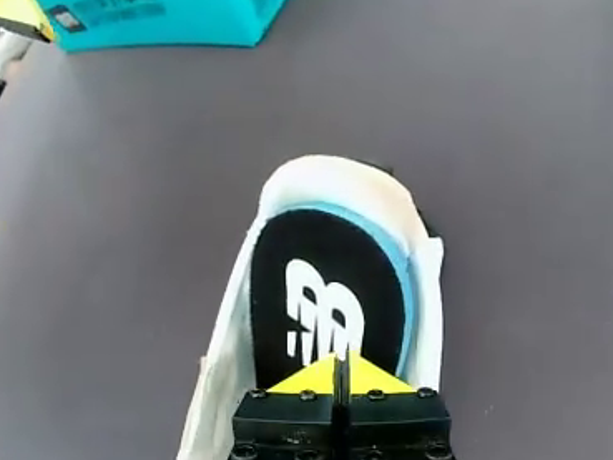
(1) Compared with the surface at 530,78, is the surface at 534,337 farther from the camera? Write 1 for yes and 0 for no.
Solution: 0
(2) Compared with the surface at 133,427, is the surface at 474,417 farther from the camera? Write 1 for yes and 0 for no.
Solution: 0
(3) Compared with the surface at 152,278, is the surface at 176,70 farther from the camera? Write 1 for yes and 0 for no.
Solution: 1
